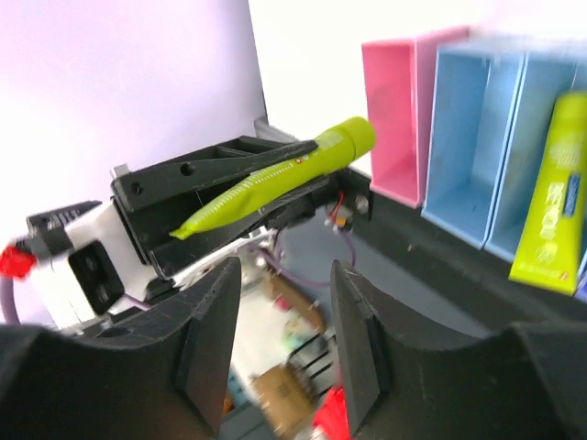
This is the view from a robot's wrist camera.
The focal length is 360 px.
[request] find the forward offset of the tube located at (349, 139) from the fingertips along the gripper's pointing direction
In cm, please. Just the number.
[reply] 11.5
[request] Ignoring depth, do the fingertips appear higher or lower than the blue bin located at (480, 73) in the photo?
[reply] lower
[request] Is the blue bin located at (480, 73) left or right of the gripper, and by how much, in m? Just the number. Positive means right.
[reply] 0.179
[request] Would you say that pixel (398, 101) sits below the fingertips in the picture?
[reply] no
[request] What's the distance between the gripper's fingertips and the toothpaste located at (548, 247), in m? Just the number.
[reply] 0.246
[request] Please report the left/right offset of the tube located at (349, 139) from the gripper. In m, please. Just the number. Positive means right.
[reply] 0.042
